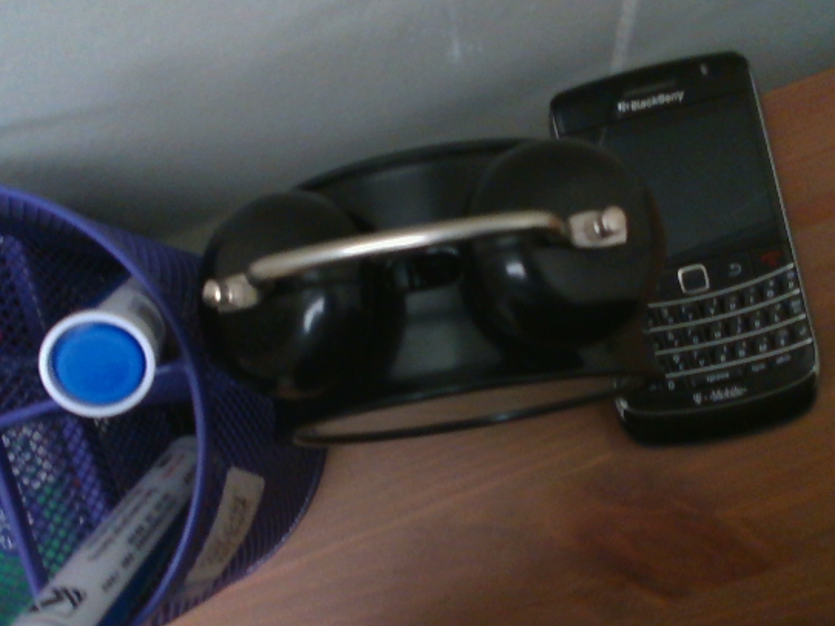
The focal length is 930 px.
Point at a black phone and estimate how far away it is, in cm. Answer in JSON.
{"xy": [731, 332], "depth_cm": 26.1}
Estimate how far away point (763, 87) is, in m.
0.378
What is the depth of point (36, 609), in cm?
16.7
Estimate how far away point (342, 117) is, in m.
0.257
